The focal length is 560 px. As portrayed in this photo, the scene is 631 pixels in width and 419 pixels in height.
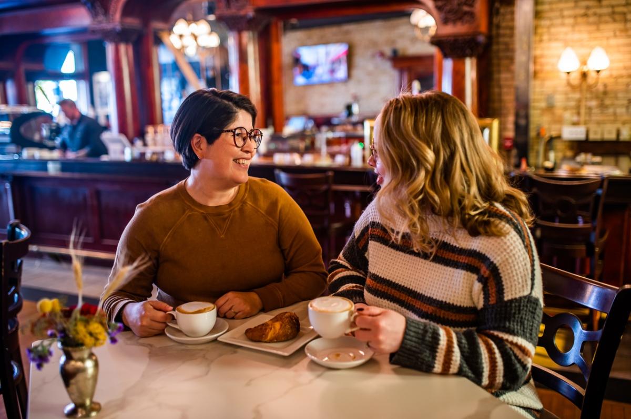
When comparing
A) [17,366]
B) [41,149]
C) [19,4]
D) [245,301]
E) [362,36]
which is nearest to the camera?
[245,301]

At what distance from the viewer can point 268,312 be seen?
168 cm

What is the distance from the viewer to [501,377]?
1216mm

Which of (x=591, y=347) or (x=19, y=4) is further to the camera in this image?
(x=19, y=4)

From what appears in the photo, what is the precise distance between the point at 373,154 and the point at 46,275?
202 inches

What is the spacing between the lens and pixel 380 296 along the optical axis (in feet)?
4.78

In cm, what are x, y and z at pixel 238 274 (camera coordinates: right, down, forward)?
(-25, 21, 181)

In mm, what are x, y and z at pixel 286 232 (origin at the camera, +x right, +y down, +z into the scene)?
(-97, 80, 1894)

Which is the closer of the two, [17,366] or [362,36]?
[17,366]

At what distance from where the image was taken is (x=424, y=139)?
1357 millimetres

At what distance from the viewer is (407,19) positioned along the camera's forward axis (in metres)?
11.7

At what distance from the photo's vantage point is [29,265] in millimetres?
6160

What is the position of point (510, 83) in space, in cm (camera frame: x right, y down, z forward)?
(212, -137, 604)

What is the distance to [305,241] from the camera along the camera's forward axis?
1910mm

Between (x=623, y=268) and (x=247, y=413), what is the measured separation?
3.85 metres

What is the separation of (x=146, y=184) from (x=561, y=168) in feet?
12.8

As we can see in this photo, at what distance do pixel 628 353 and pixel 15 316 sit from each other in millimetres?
3208

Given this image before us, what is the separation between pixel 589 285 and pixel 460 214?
393 millimetres

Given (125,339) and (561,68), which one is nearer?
(125,339)

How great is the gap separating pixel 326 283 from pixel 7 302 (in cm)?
107

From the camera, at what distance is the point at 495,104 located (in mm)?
6148

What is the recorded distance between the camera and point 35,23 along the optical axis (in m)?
8.60

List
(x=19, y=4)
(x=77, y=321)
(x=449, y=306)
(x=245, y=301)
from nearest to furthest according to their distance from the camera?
(x=77, y=321) → (x=449, y=306) → (x=245, y=301) → (x=19, y=4)
